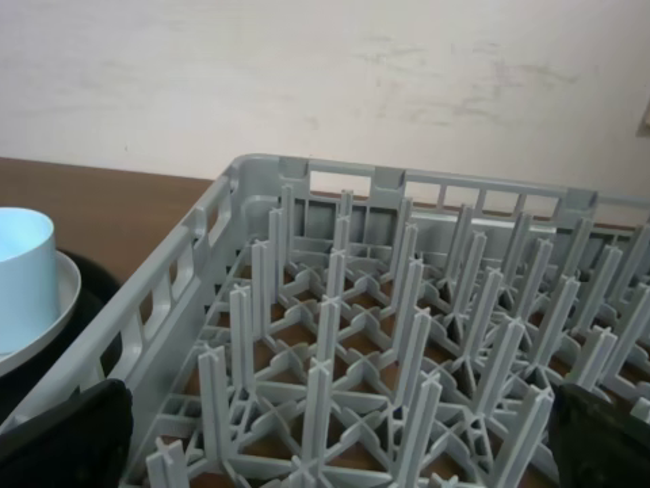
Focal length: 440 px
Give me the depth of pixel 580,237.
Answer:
40.8 centimetres
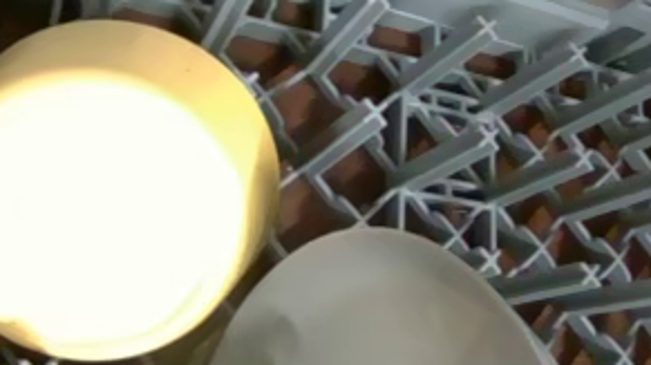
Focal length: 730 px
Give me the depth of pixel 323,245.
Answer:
26.8 centimetres
